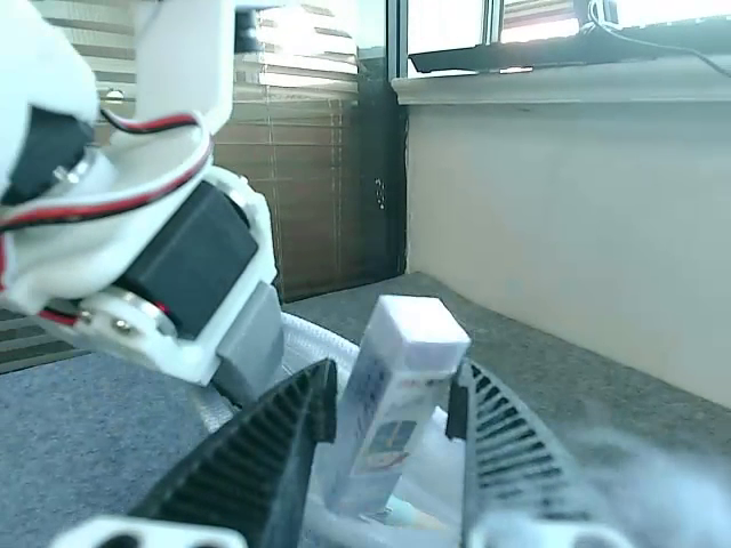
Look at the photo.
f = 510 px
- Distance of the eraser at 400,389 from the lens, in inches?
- about 4.7 in
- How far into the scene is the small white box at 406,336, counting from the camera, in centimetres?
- about 11.5 cm
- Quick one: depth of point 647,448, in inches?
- about 15.4 in
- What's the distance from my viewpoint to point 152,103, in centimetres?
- about 13.4 cm
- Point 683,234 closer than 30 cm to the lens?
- no
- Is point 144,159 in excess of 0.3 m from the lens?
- no
